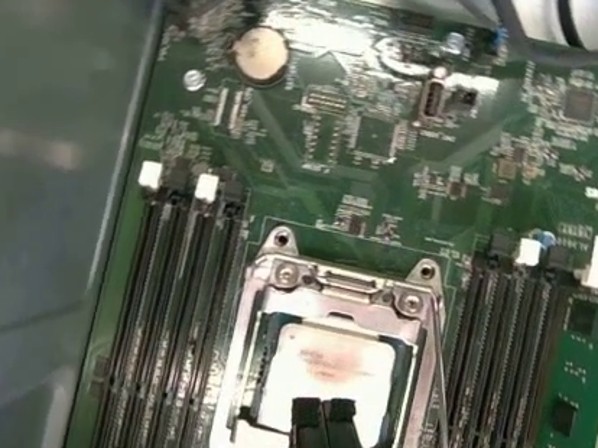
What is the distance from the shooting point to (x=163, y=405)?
0.704ft

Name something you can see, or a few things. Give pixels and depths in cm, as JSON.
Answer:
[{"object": "lowered cpu cover", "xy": [341, 281], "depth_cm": 21.1}]

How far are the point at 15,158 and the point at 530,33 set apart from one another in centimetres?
19.8

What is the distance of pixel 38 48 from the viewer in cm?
13.8

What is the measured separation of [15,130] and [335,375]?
0.437ft

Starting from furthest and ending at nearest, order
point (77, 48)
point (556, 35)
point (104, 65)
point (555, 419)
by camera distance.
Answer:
point (556, 35)
point (555, 419)
point (104, 65)
point (77, 48)

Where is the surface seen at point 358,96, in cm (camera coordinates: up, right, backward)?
(4.9, 2.3, -21.8)

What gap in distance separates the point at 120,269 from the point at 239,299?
0.047 metres

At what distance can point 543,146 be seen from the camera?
218mm

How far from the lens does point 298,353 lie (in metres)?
0.208

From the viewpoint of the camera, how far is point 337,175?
0.217 meters

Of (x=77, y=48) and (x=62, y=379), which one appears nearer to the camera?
(x=77, y=48)

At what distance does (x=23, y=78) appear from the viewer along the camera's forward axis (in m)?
0.134

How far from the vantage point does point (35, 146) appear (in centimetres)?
14.8

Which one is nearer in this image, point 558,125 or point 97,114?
point 97,114

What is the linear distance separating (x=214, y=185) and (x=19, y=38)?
84mm

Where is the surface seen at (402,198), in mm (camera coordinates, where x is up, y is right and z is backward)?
(10, 39, -217)

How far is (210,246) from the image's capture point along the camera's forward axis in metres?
0.215
